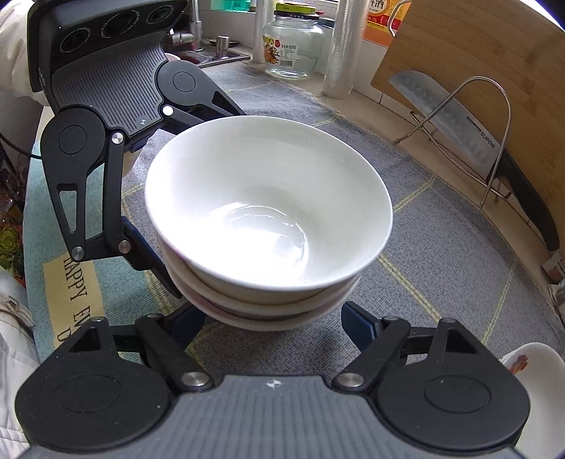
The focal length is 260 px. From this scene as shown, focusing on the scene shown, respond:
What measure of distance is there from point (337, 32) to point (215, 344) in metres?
0.435

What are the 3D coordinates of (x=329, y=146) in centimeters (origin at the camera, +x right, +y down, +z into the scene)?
(3.0, -5.1, 13.1)

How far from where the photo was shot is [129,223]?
0.135 m

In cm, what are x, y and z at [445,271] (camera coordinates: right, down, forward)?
(15.5, 2.7, 19.9)

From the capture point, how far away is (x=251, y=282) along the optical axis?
2.94 inches

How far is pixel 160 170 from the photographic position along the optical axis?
0.101 metres

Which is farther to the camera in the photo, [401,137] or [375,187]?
[401,137]

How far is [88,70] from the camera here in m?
0.104

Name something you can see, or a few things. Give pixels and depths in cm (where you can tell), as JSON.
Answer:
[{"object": "rooster-printed dish", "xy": [533, 374]}, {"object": "cleaver", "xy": [465, 130], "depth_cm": 22.6}, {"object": "bamboo board", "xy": [477, 53]}, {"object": "glass jar", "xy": [293, 45]}]

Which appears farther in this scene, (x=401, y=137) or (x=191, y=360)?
(x=401, y=137)

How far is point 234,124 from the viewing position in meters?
0.127

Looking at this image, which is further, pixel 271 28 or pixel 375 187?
pixel 271 28

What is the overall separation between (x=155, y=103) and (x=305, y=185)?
0.110 meters

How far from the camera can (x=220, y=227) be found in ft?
0.446

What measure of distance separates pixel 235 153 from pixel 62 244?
0.186 meters

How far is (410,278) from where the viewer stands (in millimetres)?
193

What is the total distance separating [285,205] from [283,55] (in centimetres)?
39.1

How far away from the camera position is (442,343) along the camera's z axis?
6.7 centimetres
